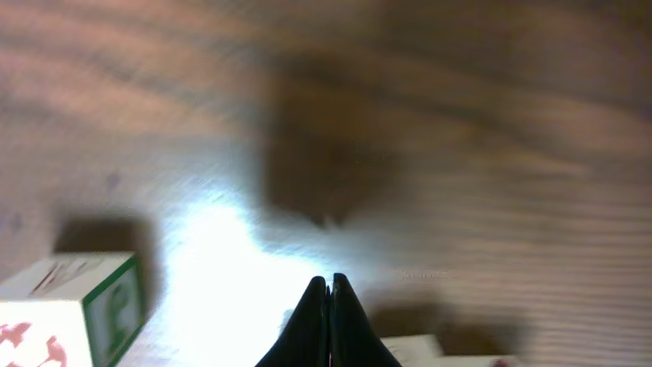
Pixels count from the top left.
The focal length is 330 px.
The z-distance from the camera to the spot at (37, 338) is 89 mm.
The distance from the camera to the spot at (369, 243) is 119 mm.
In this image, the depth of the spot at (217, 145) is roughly 110 mm.
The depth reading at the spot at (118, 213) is 114 mm.
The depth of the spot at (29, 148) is 108 mm.
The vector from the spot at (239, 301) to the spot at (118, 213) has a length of 53 mm.
